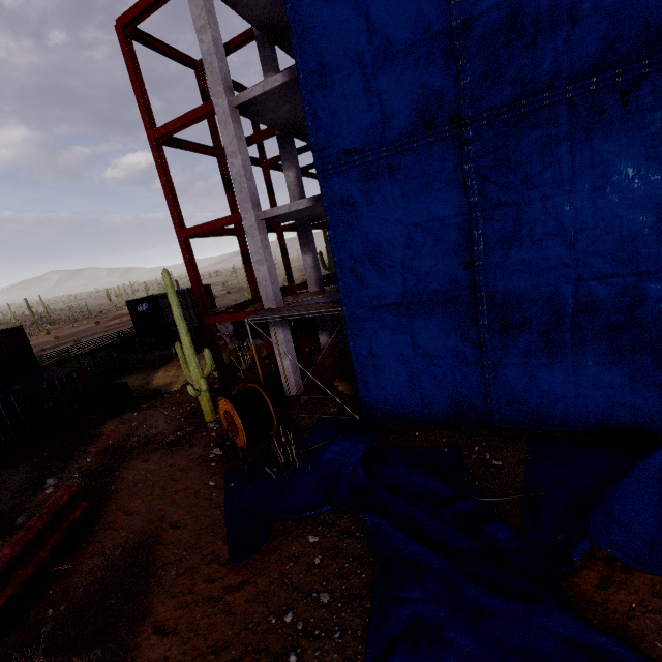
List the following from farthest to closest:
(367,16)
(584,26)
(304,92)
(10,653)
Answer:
(304,92) > (367,16) > (584,26) > (10,653)

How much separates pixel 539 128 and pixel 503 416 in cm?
714

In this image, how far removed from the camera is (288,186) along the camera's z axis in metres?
16.1

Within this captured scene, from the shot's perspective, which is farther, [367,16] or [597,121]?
[367,16]

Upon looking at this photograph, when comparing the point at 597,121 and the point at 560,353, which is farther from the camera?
the point at 560,353

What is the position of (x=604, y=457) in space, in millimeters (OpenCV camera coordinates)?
(6322, 2928, 7648)

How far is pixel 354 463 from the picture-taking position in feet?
28.6

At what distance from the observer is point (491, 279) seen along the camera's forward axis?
27.7 feet

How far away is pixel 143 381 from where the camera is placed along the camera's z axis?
20.7 m

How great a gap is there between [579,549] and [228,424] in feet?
29.0

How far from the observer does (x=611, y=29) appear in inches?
249

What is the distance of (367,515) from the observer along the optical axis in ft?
23.3

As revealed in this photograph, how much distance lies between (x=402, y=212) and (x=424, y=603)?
8.33m

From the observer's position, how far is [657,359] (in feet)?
24.7

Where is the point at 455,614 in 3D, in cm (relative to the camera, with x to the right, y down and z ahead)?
(193, 439, 512)

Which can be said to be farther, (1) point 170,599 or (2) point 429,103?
(2) point 429,103

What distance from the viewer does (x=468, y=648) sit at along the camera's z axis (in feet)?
15.3

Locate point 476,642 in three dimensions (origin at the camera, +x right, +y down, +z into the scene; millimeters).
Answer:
(2070, 4442, 4715)

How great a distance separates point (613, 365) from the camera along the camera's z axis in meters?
7.91

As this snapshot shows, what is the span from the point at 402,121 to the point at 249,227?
6977 millimetres

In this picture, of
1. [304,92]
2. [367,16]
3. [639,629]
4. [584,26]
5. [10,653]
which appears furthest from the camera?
[304,92]

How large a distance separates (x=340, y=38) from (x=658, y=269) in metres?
9.07

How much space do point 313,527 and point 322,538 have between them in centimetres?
39
